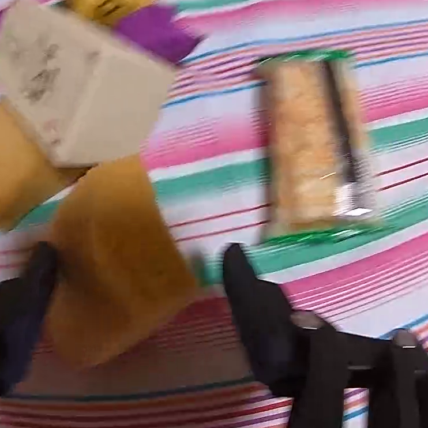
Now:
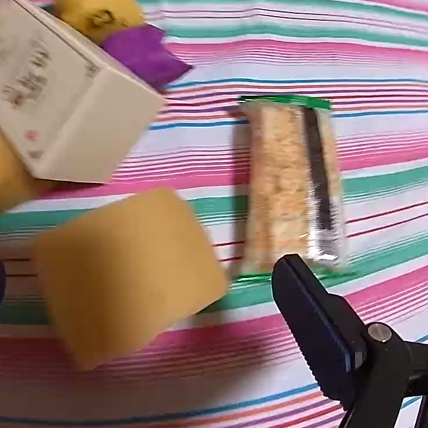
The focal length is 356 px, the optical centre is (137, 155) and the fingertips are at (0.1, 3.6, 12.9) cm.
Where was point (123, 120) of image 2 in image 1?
[132, 99]
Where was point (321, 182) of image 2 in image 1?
[345, 135]
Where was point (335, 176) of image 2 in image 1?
[361, 127]
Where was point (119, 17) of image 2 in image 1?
[128, 0]
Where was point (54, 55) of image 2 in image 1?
[62, 47]
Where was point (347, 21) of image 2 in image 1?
out of view
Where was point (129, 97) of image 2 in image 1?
[133, 75]
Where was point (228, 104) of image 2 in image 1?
[247, 68]
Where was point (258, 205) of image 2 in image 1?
[282, 164]
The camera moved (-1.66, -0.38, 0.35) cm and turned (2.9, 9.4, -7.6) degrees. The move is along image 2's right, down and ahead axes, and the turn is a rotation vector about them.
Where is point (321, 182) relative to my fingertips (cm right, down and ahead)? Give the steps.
In image 1: (345, 135)
Lens distortion: too large to triangulate
Estimated depth ≈ 15.4 cm
Right of the camera ≈ 8.8 cm
Down from the camera ≈ 1.3 cm
Offset = (right, down, depth) - fingertips = (8.8, 1.3, 15.4) - (0.1, 3.6, 12.9) = (8.7, -2.3, 2.5) cm
Between the fingers? no
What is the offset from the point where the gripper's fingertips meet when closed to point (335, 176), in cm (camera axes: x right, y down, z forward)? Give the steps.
In image 1: (361, 127)
Lens distortion: too large to triangulate
Estimated depth ≈ 15.6 cm
Right of the camera ≈ 9.8 cm
Down from the camera ≈ 1.0 cm
Offset = (right, down, depth) - fingertips = (9.8, 1.0, 15.6) - (0.1, 3.6, 12.9) = (9.7, -2.6, 2.7) cm
Between the fingers? no
